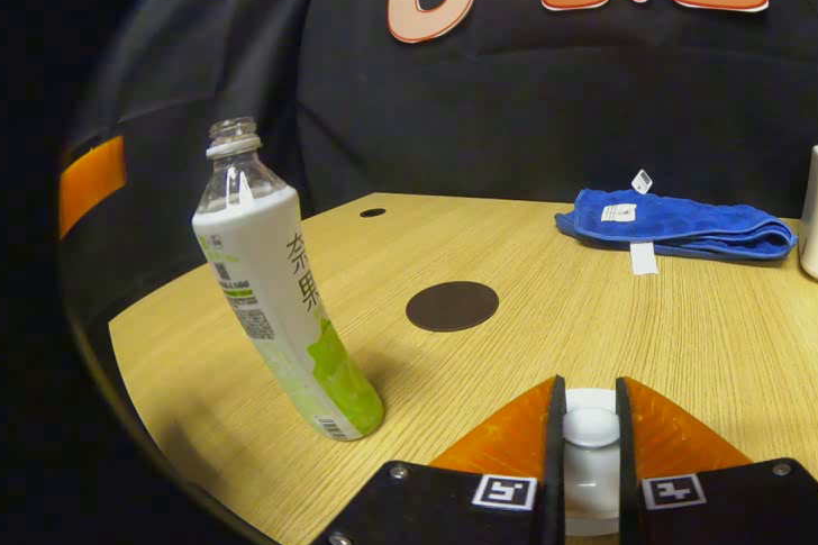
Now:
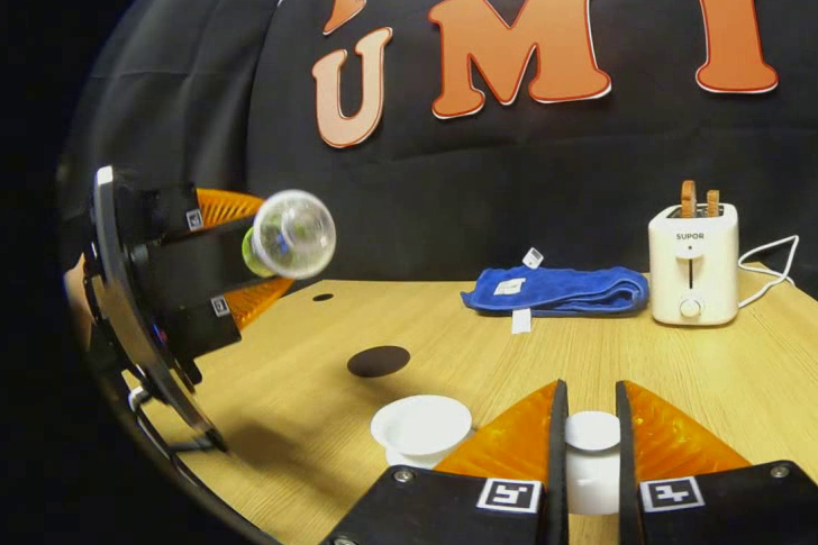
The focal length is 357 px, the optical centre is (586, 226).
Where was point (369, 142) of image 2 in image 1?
[451, 35]
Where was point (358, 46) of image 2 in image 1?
out of view
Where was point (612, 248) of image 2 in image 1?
[734, 184]
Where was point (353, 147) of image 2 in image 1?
[430, 42]
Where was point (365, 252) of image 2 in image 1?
[431, 159]
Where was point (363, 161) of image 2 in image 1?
[441, 56]
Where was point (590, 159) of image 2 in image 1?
[735, 77]
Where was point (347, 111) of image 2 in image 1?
[427, 4]
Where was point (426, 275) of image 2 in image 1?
[505, 192]
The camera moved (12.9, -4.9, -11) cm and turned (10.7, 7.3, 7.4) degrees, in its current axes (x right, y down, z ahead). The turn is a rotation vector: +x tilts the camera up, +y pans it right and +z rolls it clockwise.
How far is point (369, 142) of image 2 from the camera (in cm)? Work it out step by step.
In image 1: (451, 35)
Lens distortion: too large to triangulate
Estimated depth ≈ 71.2 cm
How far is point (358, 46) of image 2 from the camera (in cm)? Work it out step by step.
In image 1: out of view, so can't triangulate
Estimated depth ≈ 66.4 cm
